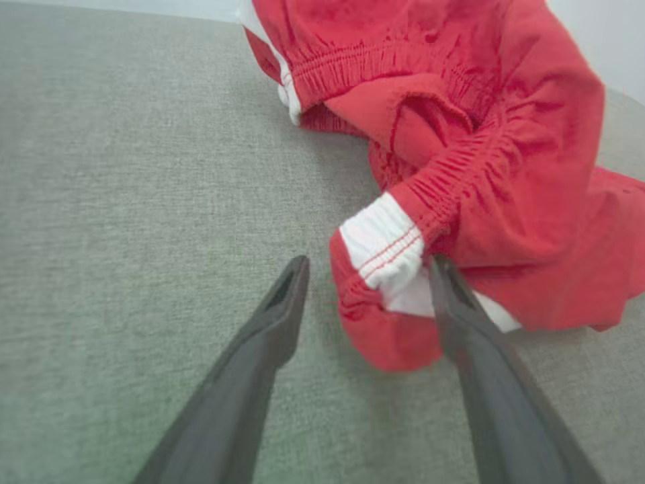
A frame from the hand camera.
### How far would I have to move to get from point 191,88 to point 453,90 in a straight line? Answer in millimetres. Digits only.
157

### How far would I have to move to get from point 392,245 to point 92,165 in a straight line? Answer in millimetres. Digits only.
144

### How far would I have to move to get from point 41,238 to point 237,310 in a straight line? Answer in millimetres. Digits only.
80

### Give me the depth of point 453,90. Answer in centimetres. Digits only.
15.0

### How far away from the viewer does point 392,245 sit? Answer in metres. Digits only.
0.100

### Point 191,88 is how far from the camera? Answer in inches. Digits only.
8.4

